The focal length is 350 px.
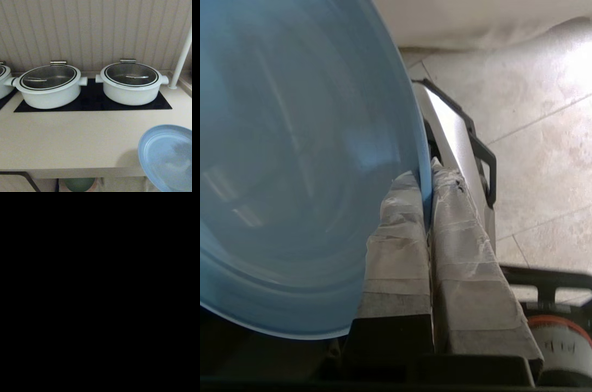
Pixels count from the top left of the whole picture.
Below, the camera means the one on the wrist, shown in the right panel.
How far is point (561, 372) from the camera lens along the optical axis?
0.937 ft

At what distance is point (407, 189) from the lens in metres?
0.130

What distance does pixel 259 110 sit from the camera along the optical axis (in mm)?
176

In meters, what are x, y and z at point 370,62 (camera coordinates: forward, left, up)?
(0.135, 0.010, 0.051)

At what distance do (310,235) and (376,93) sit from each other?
0.090 meters

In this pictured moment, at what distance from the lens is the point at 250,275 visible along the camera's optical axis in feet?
0.647

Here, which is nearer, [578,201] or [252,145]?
[252,145]

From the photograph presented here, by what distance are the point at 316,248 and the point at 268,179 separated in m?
0.046

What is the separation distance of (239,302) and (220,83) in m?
0.115

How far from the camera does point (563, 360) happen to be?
29.6cm

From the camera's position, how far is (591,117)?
102.2 centimetres

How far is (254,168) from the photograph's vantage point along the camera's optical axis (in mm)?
190

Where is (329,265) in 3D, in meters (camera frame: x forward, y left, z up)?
(0.188, 0.036, -0.037)

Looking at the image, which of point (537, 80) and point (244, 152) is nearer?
point (244, 152)

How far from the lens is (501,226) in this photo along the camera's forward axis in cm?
126.1

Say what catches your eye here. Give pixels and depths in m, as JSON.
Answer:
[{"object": "plate", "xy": [227, 158], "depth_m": 0.190}]

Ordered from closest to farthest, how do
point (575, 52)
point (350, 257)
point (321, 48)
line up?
point (321, 48) → point (350, 257) → point (575, 52)

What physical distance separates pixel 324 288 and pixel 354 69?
0.111 metres
